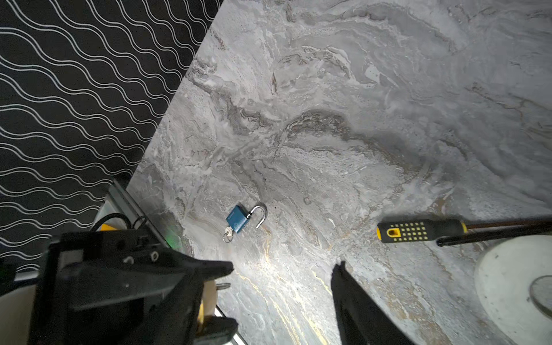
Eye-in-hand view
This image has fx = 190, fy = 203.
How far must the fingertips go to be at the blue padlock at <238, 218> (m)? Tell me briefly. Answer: The fingertips are 0.280 metres from the blue padlock at <238, 218>.
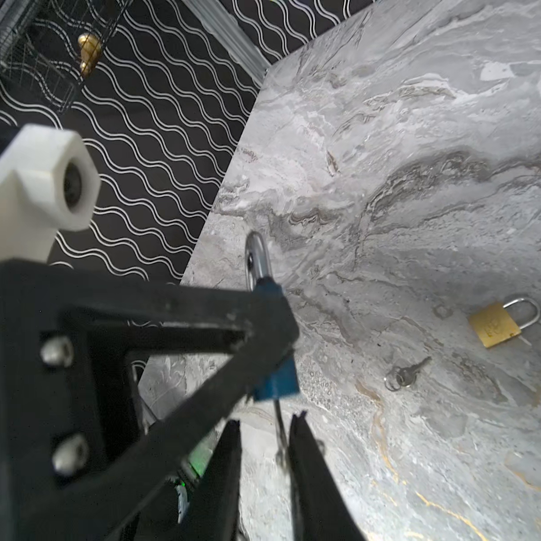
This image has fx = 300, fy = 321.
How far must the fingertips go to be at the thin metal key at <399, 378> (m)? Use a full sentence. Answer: The fingertips are 0.197 metres from the thin metal key at <399, 378>.
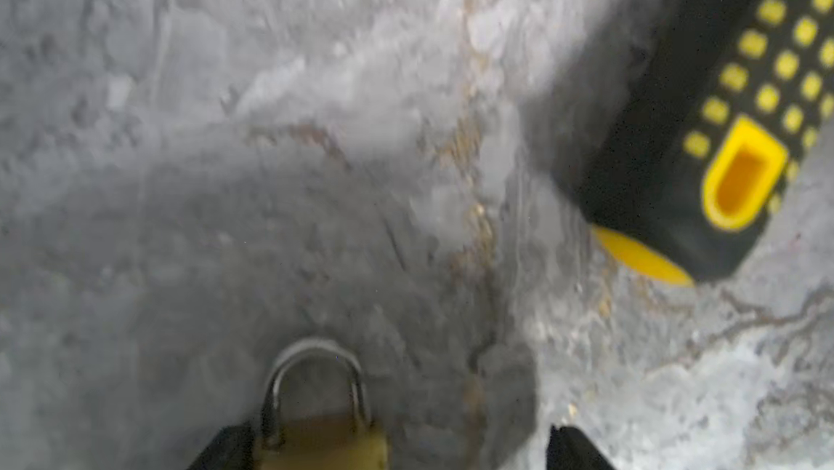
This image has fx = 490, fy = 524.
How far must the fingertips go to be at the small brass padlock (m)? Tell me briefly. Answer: The fingertips are 0.017 metres from the small brass padlock.
